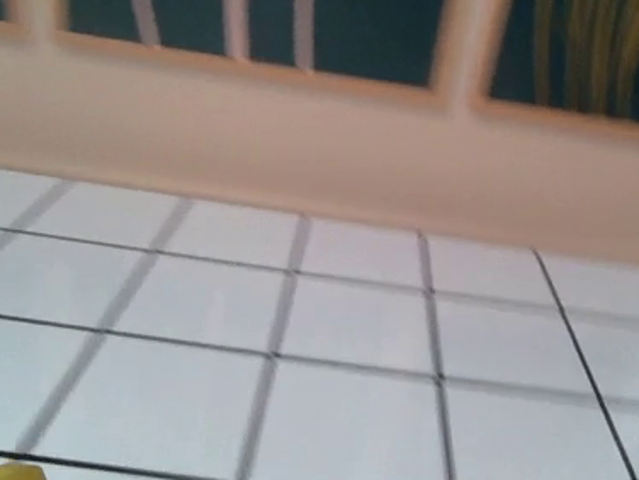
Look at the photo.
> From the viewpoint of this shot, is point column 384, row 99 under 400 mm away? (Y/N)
N
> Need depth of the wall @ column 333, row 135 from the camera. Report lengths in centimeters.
From where the picture was taken, the wall @ column 333, row 135 is about 58 cm away.
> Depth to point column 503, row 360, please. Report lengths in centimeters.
The estimated depth of point column 503, row 360 from the camera is 42 cm.
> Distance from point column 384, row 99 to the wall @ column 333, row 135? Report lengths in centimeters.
The Euclidean distance from the wall @ column 333, row 135 to point column 384, row 99 measures 5 cm.
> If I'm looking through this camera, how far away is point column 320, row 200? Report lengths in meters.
From the lens, point column 320, row 200 is about 0.61 m away.
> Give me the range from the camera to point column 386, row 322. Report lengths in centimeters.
Point column 386, row 322 has a depth from the camera of 44 cm.
